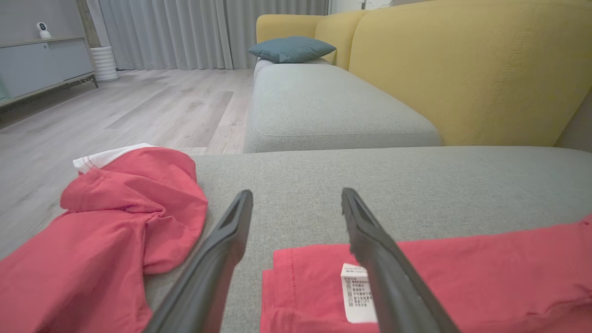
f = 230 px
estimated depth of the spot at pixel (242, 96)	2139mm.
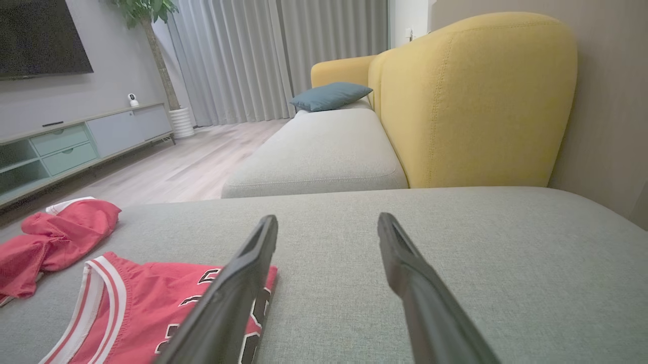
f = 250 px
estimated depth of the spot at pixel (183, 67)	3654mm.
